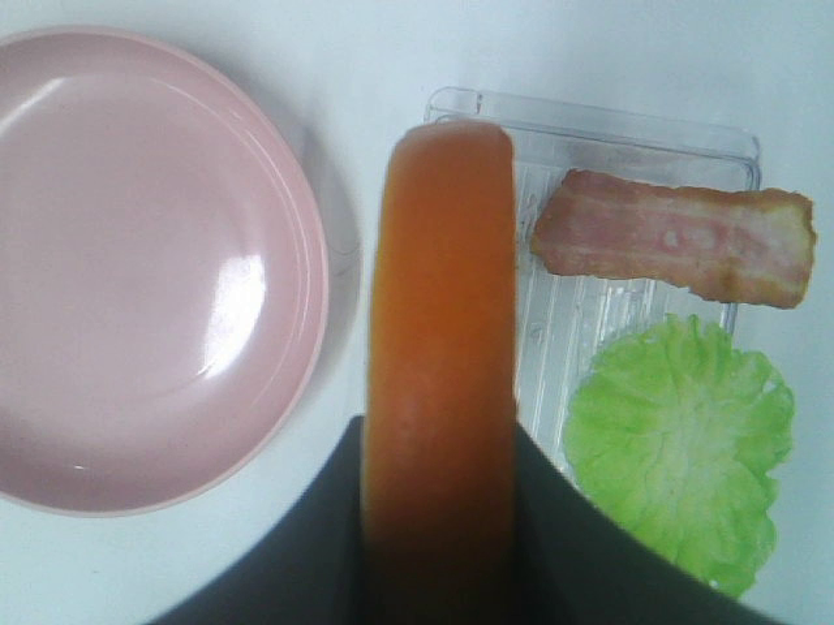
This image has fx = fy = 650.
In a horizontally flipped, selfie-style version of this photo, is the lettuce on the left or right? -> left
As a diptych made by cutting this image in two, which panel omits the bacon, right or left? -> left
To move the bacon toward the frame edge it is already nearest, should the wrist yaw left or right? -> left
